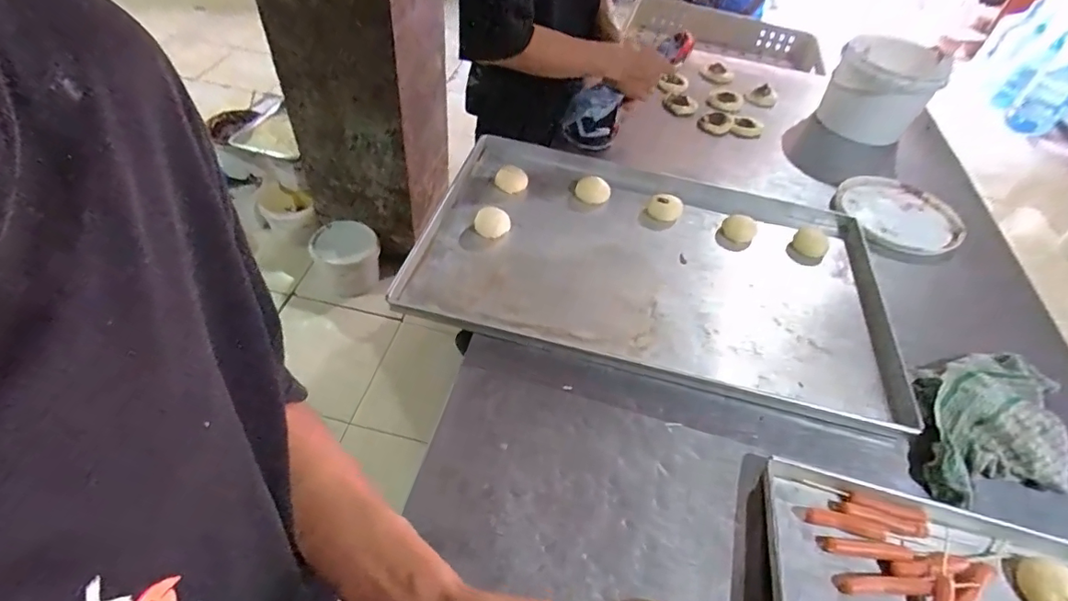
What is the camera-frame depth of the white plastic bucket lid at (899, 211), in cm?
97.3
